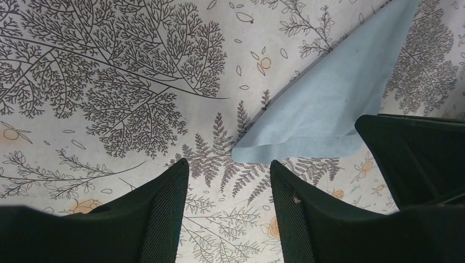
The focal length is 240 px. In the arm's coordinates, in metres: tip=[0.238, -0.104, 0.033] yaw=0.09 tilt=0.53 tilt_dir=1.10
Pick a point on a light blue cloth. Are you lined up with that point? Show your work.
Light blue cloth: at (304, 128)
Spot straight below the gripper: (219, 144)
Gap right in the picture ≈ 0.071 m
Gap up in the picture ≈ 0.005 m
Picture right, in the arm's axes = (cos(yaw), sin(yaw)) = (cos(0.09), sin(0.09)) = (0.996, 0.090)
Picture up, in the arm's axes = (-sin(yaw), cos(yaw)) = (-0.090, 0.996)
Move = gap right · picture right + gap up · picture up = 0.071 · (0.996, 0.090) + 0.005 · (-0.090, 0.996) = (0.070, 0.011) m
New position = tip + move = (0.238, -0.104) + (0.070, 0.011) = (0.308, -0.093) m
Length of the move = √(0.070² + 0.011²) = 0.071 m
Lined up (within 0.02 m)? 0.071 ≥ 0.02, so no
